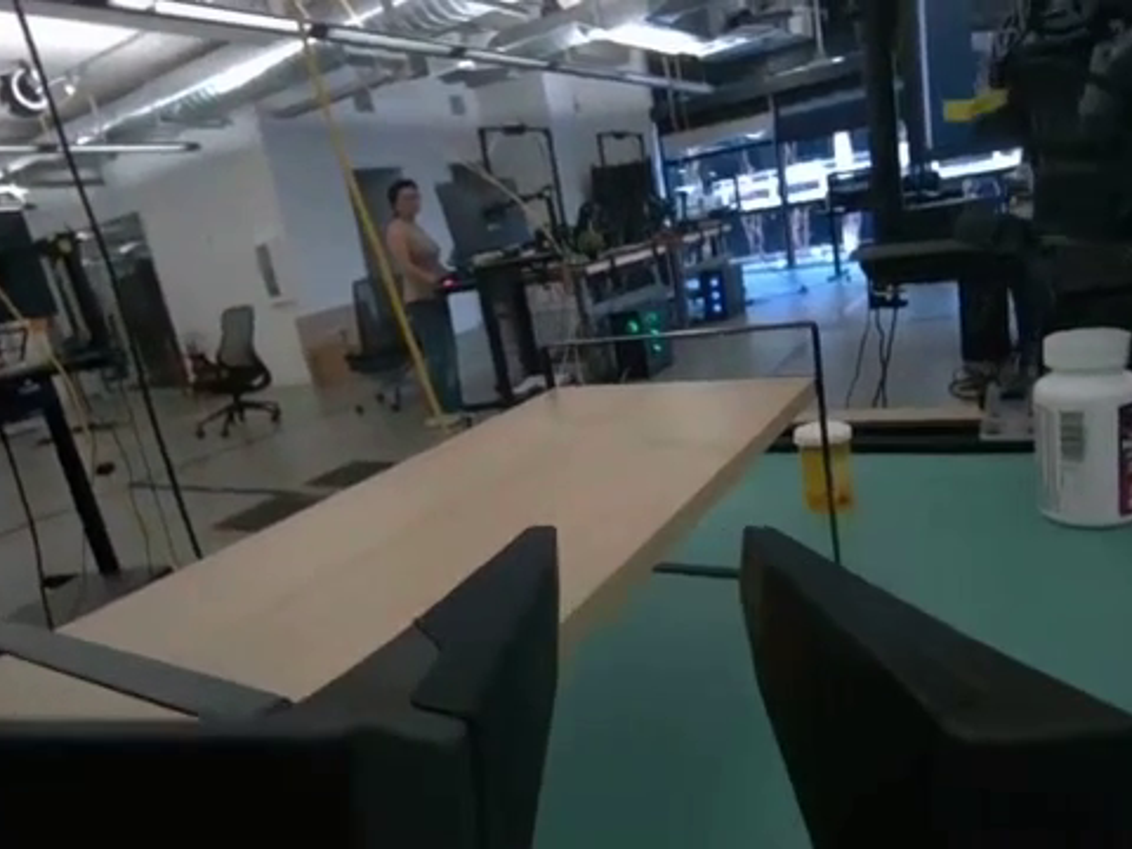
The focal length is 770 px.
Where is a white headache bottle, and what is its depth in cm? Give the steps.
Location: (1086, 392)
Edges: (1088, 328), (1088, 527)
Size in the image = 527 − 328 = 199 px
Actual size ≈ 13.7 cm
Distance = focal length × actual size ÷ size in the image = 770 × 13.7 ÷ 199 = 53.0 cm
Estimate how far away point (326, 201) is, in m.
5.093
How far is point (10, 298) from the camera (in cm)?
252.9
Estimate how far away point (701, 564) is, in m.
0.588
